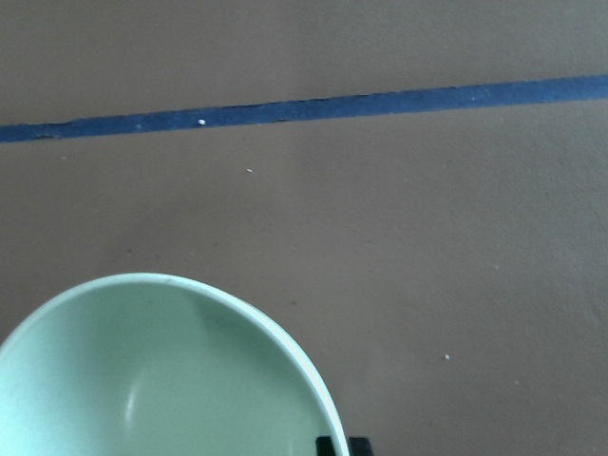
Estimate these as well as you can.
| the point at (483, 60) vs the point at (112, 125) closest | The point at (483, 60) |
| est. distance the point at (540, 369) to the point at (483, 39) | 14.3 cm |
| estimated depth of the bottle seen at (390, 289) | Not in frame |
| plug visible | False |
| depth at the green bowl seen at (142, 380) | 19.0 cm |
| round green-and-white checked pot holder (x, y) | Round green-and-white checked pot holder not found |
